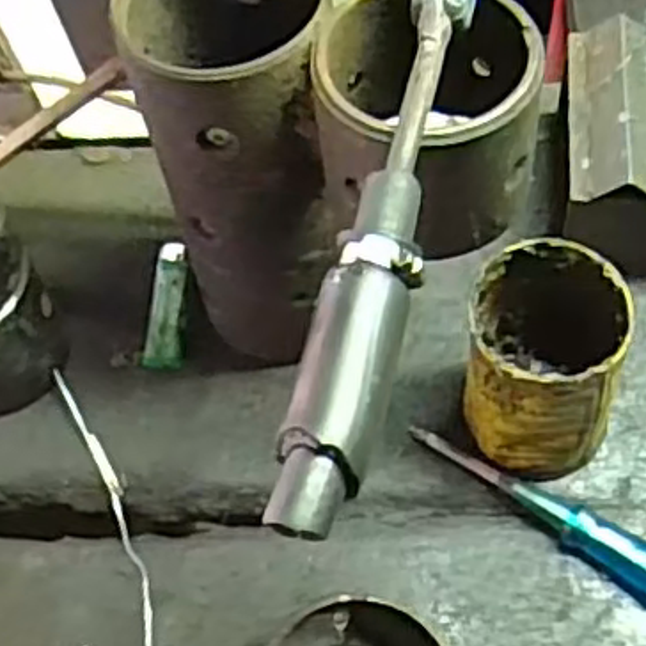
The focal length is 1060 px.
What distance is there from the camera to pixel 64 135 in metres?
0.687

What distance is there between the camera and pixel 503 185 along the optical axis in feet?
1.362

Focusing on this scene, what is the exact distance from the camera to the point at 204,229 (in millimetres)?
511

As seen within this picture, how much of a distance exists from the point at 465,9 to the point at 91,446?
0.323 meters

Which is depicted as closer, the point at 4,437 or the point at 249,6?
the point at 249,6

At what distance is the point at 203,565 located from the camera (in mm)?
563

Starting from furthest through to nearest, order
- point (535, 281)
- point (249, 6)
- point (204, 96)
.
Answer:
1. point (535, 281)
2. point (249, 6)
3. point (204, 96)

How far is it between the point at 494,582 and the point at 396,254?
25.3 centimetres

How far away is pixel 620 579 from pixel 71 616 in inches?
10.95

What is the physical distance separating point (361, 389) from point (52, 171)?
41.9 centimetres

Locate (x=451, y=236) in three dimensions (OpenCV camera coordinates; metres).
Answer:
(0.052, -0.035, 0.427)

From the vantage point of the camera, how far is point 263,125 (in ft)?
1.425

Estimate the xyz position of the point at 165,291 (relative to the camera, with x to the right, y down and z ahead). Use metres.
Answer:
(-0.091, -0.018, 0.624)

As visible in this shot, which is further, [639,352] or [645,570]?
[639,352]

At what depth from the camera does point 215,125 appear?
0.428m

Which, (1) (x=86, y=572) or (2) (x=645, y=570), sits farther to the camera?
(1) (x=86, y=572)

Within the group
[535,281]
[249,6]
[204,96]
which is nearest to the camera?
[204,96]

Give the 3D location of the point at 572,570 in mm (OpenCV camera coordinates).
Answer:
(126, 125, 532)

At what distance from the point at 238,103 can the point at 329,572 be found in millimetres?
249

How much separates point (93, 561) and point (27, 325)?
0.130 m

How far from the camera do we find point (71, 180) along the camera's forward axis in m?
0.688

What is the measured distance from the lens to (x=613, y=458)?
0.556 meters

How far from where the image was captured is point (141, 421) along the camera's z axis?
1.953 feet
